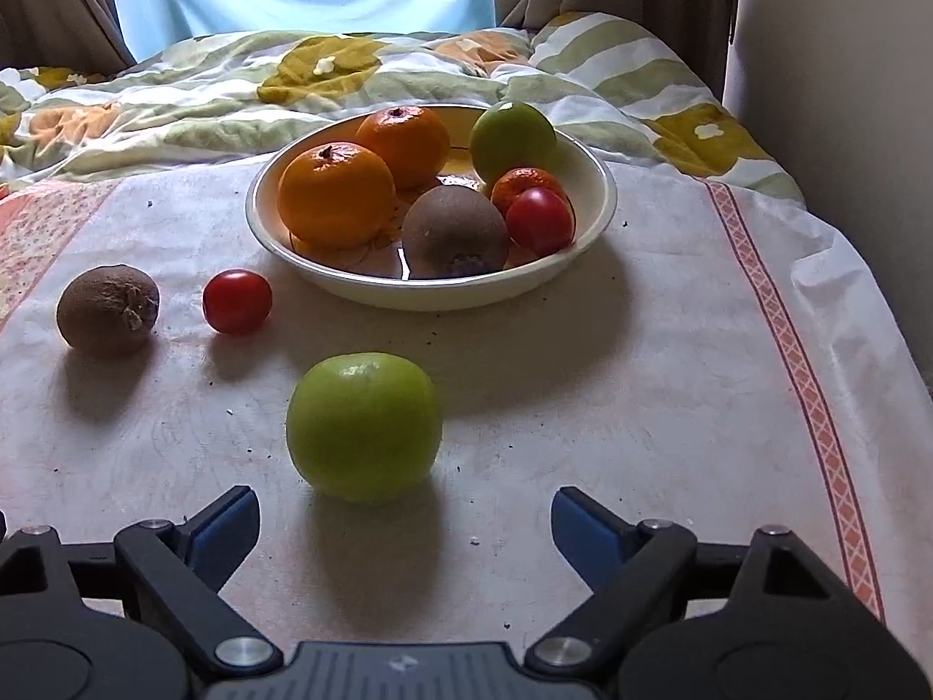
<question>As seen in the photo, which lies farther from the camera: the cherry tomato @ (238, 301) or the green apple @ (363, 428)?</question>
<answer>cherry tomato</answer>
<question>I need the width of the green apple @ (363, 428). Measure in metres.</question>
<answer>0.052</answer>
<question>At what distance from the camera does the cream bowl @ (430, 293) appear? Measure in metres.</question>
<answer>0.222</answer>
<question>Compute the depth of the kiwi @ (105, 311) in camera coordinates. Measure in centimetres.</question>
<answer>23.1</answer>
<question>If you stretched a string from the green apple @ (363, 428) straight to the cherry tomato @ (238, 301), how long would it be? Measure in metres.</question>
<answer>0.111</answer>
